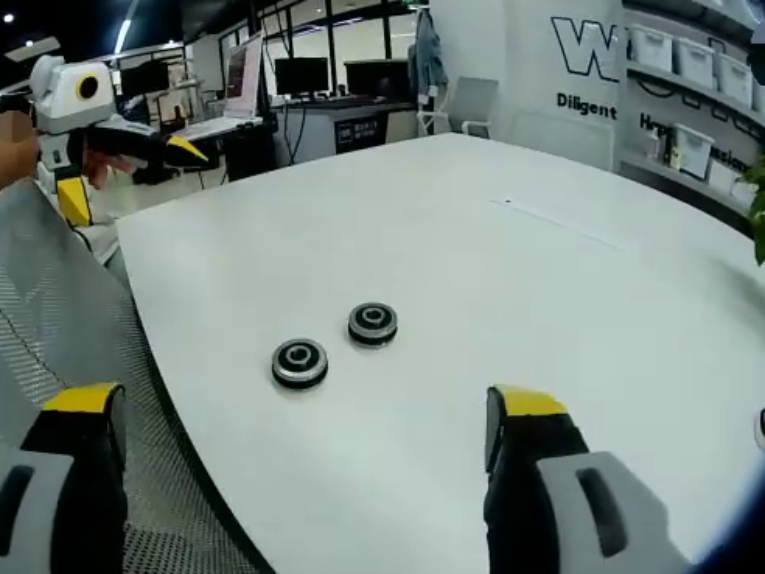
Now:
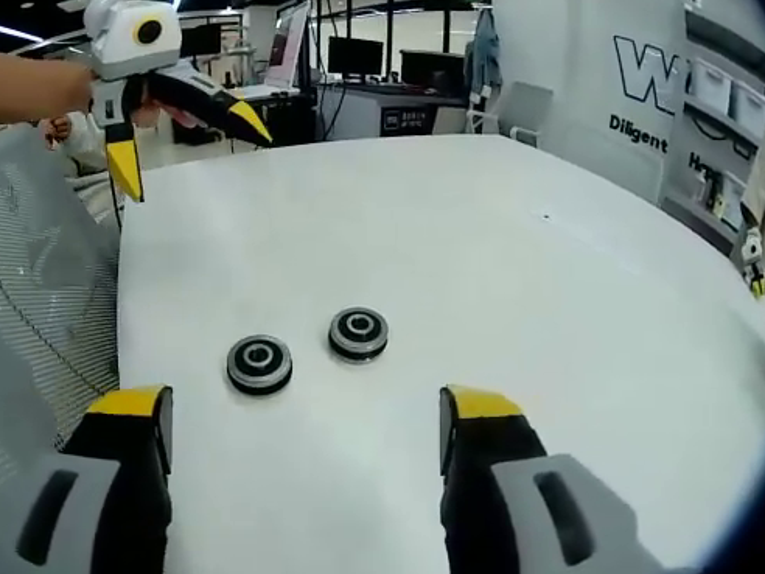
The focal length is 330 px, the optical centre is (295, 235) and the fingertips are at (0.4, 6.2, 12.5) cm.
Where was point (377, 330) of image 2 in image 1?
[388, 319]
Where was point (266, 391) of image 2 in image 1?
[308, 384]
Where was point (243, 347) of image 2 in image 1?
[285, 349]
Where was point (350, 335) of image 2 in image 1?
[366, 324]
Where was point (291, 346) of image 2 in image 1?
[323, 343]
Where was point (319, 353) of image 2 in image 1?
[343, 344]
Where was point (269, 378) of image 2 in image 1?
[310, 373]
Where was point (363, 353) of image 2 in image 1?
[378, 338]
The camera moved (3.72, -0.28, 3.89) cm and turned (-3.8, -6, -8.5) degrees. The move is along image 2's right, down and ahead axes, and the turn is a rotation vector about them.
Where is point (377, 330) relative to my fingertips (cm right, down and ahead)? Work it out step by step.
Same point in image 1: (388, 319)
Lens distortion: small
Corrected for the turn = (388, 319) rotated by (3.8, 6, 8.5) degrees = (412, 314)
Disparity in x = 412 - 377 = 35 px
Pixels from centre = 412 - 295 = 117 px
Depth = (focal length * move right - pixels from centre * move ahead) / disparity = (330 * 3.72 - 117 * 3.89) / 35 = (1227.6 - 455.13) / 35 = 772.47 / 35 = 22.1 cm
Right of the camera ~ 5.8 cm
Down from the camera ~ 6.7 cm
From the fingertips = (right, down, depth) - fingertips = (5.8, 6.7, 22.1) - (0.4, 6.2, 12.5) = (5.4, 0.5, 9.6) cm
Is that point where the fingertips would close? no
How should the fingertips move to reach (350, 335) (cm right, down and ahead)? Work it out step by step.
Same point in image 1: (366, 324)
Lens distortion: small
Corrected for the turn = (366, 324) rotated by (3.8, 6, 8.5) degrees = (389, 315)
Disparity in x = 389 - 350 = 39 px
Pixels from centre = 389 - 295 = 94 px
Depth = (focal length * move right - pixels from centre * move ahead) / disparity = (330 * 3.72 - 94 * 3.89) / 39 = (1227.6 - 365.66) / 39 = 861.94 / 39 = 22.1 cm
Right of the camera ~ 3.9 cm
Down from the camera ~ 7.0 cm
From the fingertips = (right, down, depth) - fingertips = (3.9, 7.0, 22.1) - (0.4, 6.2, 12.5) = (3.5, 0.8, 9.6) cm
Is that point where the fingertips would close? no
